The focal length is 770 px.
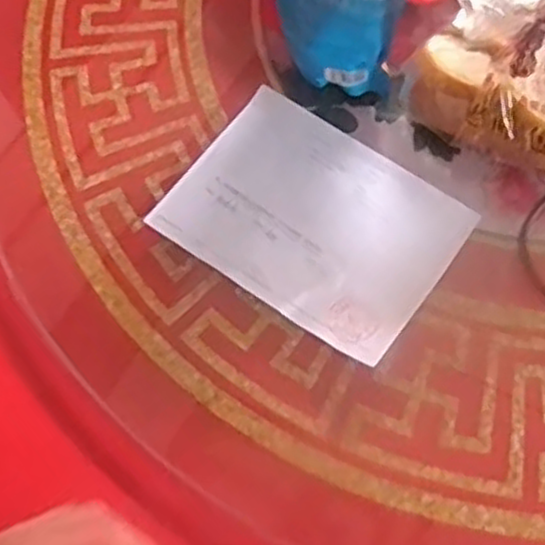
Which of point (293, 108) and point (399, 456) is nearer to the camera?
point (399, 456)

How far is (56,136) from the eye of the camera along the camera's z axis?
659 millimetres

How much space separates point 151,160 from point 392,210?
0.20 metres

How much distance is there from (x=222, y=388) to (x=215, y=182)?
0.507 ft

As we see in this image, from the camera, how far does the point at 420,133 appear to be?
62.6 cm

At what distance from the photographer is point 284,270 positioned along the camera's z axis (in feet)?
1.90

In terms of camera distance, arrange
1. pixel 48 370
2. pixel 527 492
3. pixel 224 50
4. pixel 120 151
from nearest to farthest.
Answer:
pixel 527 492
pixel 48 370
pixel 120 151
pixel 224 50

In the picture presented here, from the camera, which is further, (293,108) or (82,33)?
(82,33)

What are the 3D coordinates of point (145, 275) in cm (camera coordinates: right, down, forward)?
(-9.5, 0.0, 61.4)

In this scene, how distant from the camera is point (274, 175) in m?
0.61

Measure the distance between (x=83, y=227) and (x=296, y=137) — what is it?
0.591 ft

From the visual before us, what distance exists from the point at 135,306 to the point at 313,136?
0.19m

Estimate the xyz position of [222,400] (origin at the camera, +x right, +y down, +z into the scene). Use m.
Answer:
(-0.033, 0.087, 0.571)

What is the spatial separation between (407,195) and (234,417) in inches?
8.13

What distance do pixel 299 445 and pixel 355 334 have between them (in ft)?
0.27

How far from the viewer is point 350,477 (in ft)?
1.78

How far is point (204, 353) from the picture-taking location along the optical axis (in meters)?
0.59

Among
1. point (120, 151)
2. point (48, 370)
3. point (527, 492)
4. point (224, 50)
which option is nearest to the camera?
point (527, 492)

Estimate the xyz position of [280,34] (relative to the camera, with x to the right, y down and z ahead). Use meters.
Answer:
(0.006, -0.203, 0.645)

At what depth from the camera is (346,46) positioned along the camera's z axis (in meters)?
0.57

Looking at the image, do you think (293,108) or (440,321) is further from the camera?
(293,108)

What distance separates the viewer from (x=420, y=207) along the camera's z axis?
0.59 metres

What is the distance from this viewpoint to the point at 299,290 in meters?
0.57
